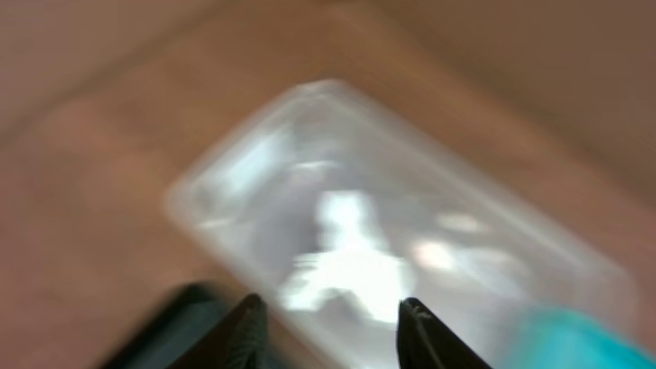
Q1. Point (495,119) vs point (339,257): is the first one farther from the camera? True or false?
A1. true

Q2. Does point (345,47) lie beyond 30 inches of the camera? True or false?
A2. false

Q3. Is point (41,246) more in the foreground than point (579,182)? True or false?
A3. true

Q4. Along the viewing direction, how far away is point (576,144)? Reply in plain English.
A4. Looking through the camera, point (576,144) is about 18.6 inches away.

